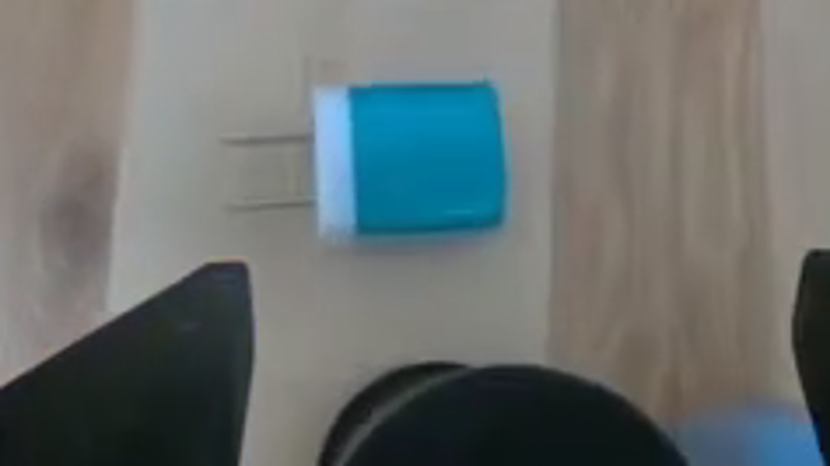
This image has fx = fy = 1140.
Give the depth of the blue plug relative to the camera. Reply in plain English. Measured from the camera, the blue plug is 8.0 inches away.
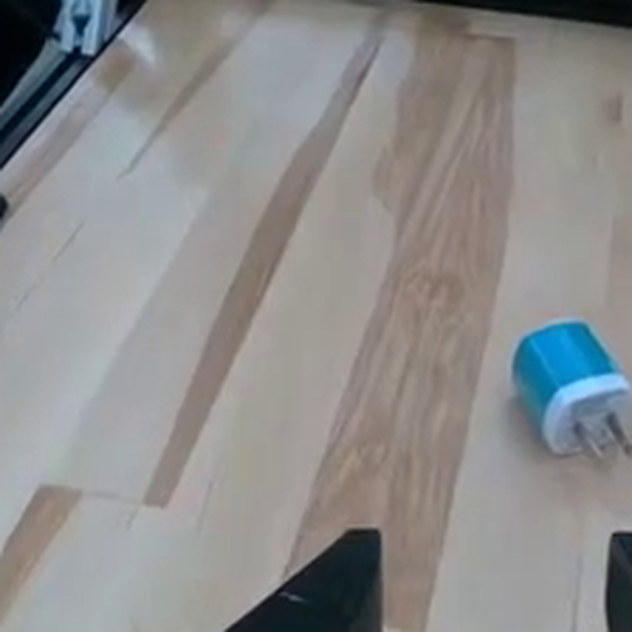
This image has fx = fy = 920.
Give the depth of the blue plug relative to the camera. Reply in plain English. Measured from the camera, the blue plug is 11.7 inches away.
